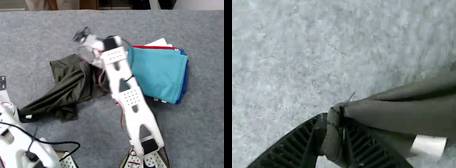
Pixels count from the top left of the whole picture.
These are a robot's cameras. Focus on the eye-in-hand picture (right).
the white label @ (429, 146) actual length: 1.8 centimeters
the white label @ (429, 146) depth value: 14.8 centimeters
